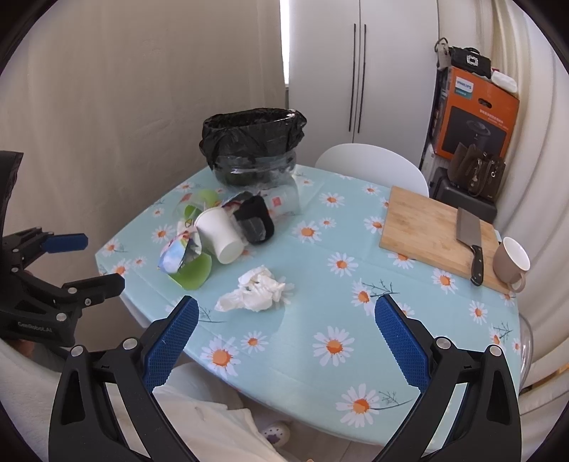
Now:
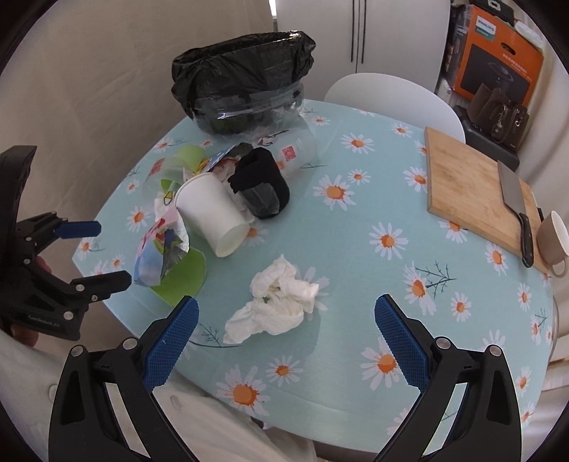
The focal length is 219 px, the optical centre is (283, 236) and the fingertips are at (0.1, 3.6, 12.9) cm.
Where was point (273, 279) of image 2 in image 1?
[254, 274]
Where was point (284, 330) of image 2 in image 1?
[257, 309]
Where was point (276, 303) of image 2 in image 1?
[254, 291]
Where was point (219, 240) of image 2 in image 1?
[222, 250]
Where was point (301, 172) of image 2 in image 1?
[285, 218]
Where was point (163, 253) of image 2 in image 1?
[185, 250]
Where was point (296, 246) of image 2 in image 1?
[274, 263]
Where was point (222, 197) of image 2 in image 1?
[228, 225]
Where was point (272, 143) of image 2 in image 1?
[267, 194]
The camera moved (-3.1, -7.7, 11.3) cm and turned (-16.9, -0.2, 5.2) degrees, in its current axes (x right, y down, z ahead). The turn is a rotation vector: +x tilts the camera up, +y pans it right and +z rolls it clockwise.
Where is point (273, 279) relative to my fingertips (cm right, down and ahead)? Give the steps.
Same point in image 1: (254, 274)
Lens distortion: small
Corrected for the turn = (254, 274) rotated by (16.9, 0.2, -5.2) degrees = (256, 211)
Parallax in y = 211 - 279 = -68 px
Pixels from centre = 211 - 236 = -25 px
Depth = (focal length * move down - pixels from centre * move ahead) / parallax = (219 * (-7.7) - (-25) * 11.3) / (-68) = (-1686.3 - (-282.5)) / (-68) = -1403.8 / (-68) = 20.6 cm
Right of the camera = (x - centre x) * depth / focal length = (273 - 283) * 20.6 / 219 = -0.9 cm
Down from the camera = (y - centre y) * depth / focal length = (279 - 236) * 20.6 / 219 = 4.0 cm
Offset = (right, down, depth) - fingertips = (-0.9, 4.0, 20.6) - (0.1, 3.6, 12.9) = (-1.0, 0.4, 7.7) cm
If I closed now, would that point be between the fingertips? no
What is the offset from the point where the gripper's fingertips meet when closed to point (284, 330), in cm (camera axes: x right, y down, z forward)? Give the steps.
Same point in image 1: (257, 309)
Lens distortion: small
Corrected for the turn = (257, 309) rotated by (16.9, 0.2, -5.2) degrees = (263, 244)
Parallax in y = 244 - 330 = -86 px
Pixels from centre = 244 - 236 = 8 px
Depth = (focal length * move down - pixels from centre * move ahead) / parallax = (219 * (-7.7) - 8 * 11.3) / (-86) = (-1686.3 - 90.4) / (-86) = -1776.7 / (-86) = 20.7 cm
Right of the camera: about 0.1 cm
Down from the camera: about 9.5 cm
Offset = (right, down, depth) - fingertips = (0.1, 9.5, 20.7) - (0.1, 3.6, 12.9) = (0.0, 5.9, 7.8) cm
If I closed now, would that point be between the fingertips? no
